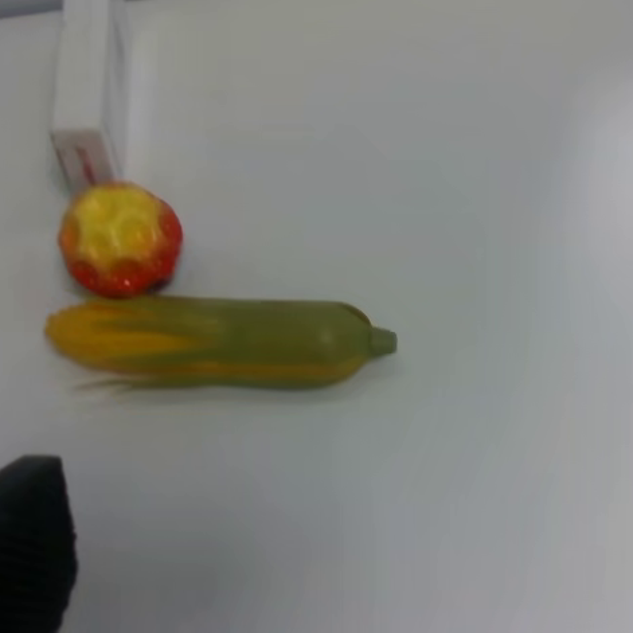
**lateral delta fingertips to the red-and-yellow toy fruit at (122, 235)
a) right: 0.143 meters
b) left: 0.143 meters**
b) left: 0.143 meters

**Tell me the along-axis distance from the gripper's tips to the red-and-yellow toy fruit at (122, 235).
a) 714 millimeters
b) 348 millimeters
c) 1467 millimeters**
b) 348 millimeters

